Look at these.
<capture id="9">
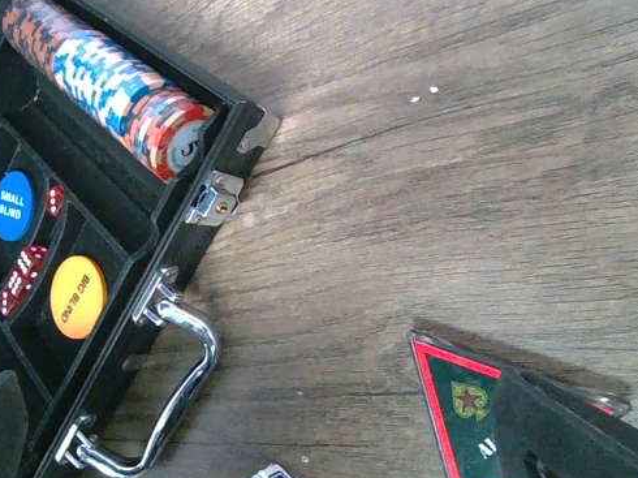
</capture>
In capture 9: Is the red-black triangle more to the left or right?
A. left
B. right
B
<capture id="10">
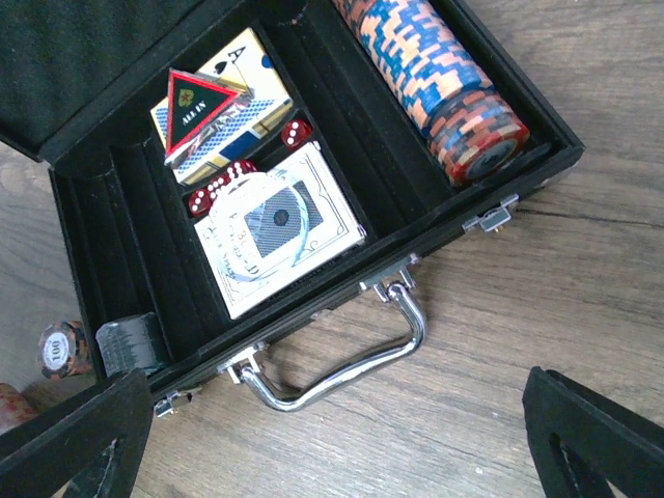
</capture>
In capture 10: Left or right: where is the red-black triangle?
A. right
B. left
B
